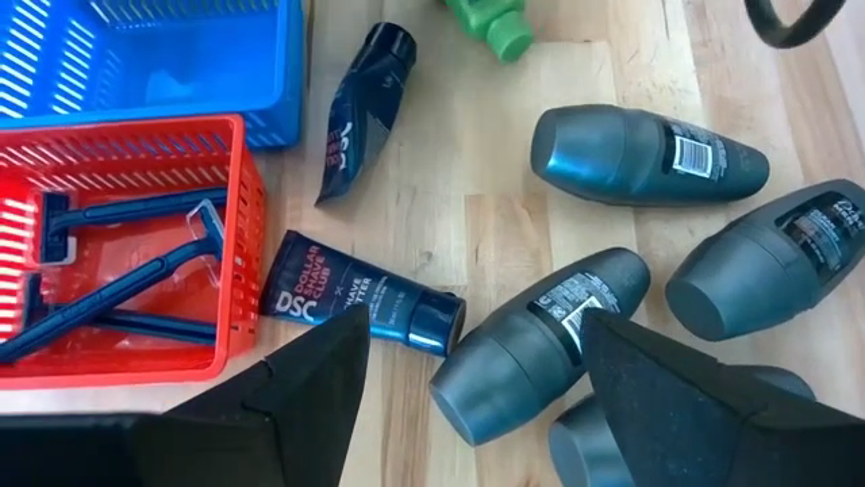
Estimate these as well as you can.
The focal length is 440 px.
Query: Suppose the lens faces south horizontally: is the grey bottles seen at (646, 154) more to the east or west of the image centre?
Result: West
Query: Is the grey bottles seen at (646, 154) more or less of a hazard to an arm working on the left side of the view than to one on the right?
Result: Less
